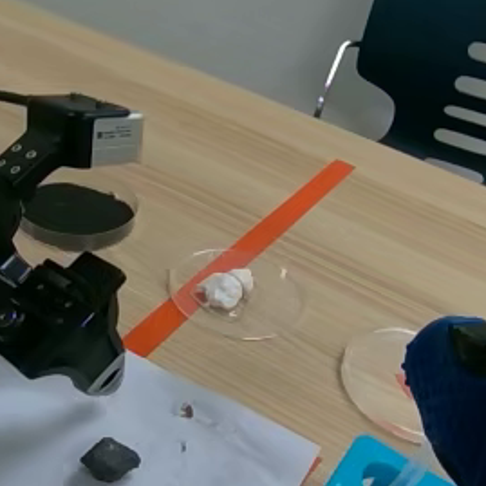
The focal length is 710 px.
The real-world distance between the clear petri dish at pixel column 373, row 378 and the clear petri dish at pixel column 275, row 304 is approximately 81 millimetres.
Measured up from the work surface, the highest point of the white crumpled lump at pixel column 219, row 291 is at 16 millimetres.
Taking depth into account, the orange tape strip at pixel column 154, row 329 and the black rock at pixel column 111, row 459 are 113 millimetres apart.
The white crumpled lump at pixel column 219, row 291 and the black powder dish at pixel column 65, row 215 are 131 millimetres apart.
